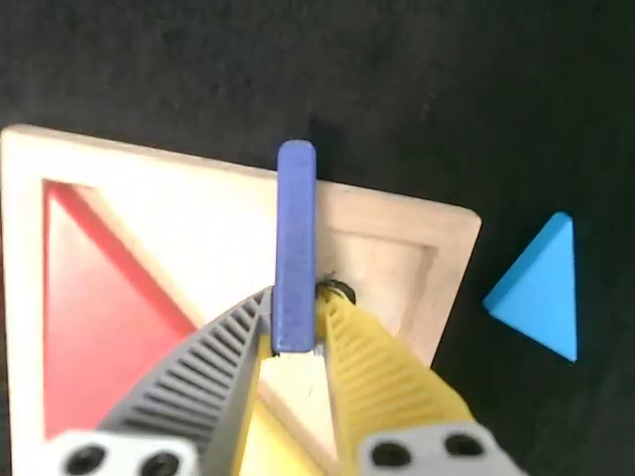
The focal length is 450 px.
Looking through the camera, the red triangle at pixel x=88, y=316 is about 120 millimeters away.
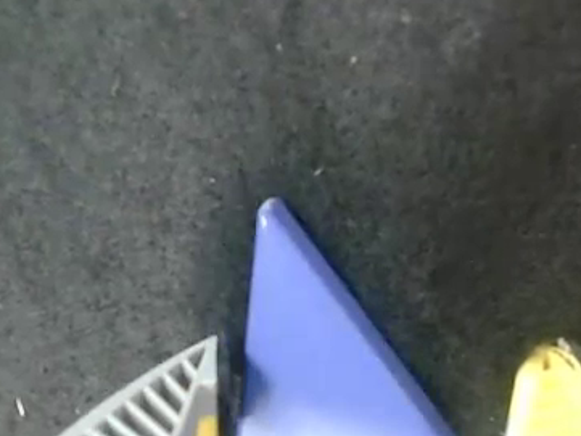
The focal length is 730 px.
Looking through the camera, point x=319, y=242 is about 114 millimeters away.
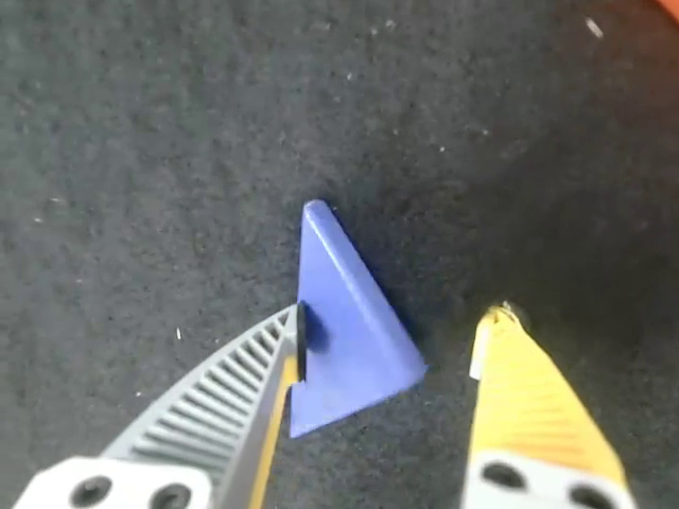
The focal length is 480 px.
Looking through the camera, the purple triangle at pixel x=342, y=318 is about 115 millimeters away.
